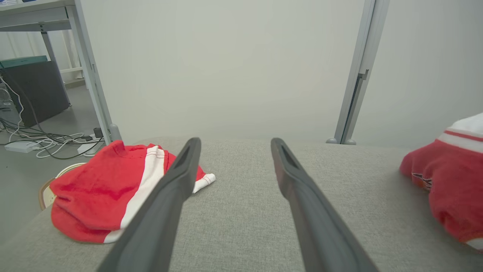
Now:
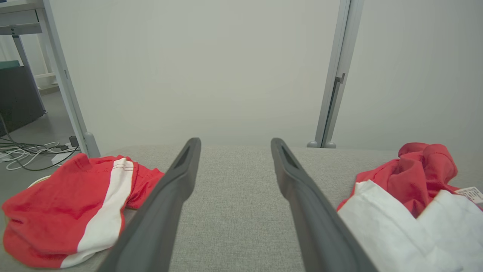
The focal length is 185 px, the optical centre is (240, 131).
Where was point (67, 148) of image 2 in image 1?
[91, 139]
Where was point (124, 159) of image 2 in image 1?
[156, 147]
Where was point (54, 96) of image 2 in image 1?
[78, 90]
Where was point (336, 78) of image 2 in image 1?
[359, 74]
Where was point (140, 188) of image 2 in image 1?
hidden
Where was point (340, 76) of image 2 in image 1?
[363, 72]
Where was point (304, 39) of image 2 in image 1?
[327, 34]
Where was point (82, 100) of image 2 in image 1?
[108, 93]
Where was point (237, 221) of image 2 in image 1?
[265, 208]
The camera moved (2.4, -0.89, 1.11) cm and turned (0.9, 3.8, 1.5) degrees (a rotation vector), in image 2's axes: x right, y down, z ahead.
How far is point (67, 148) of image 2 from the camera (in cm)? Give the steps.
Same point in image 1: (91, 139)
Lens distortion: too large to triangulate
Estimated depth ≈ 108.4 cm
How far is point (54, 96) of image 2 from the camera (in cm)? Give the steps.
Same point in image 1: (78, 90)
Lens distortion: too large to triangulate
Estimated depth ≈ 220.6 cm
